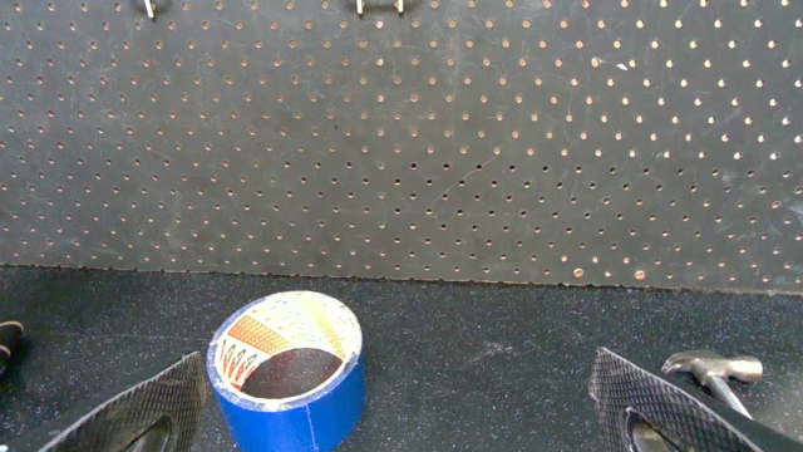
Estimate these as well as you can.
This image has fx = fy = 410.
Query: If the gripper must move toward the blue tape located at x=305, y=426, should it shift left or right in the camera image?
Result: left
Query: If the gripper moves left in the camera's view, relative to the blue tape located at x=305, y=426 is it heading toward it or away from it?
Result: toward it
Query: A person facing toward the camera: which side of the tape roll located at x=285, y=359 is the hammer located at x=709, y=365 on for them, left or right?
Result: left
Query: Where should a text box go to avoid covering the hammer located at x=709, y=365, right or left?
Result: left
